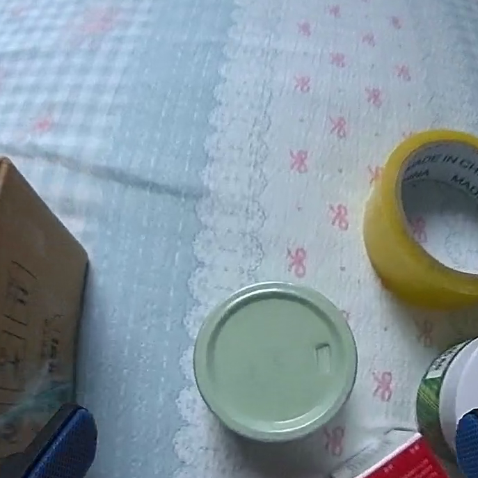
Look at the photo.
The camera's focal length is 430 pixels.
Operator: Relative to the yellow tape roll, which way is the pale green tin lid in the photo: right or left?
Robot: Left
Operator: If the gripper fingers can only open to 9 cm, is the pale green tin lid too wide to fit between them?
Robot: No
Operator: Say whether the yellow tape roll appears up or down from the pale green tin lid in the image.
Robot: Up
